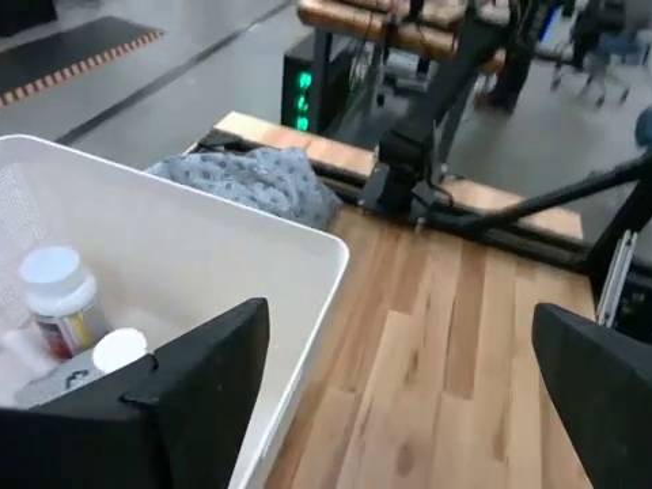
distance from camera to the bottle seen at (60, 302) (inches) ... 18.2
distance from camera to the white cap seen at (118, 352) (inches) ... 16.6
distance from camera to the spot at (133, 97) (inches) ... 105.9
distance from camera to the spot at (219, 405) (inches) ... 3.3
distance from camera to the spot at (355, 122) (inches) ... 100.8
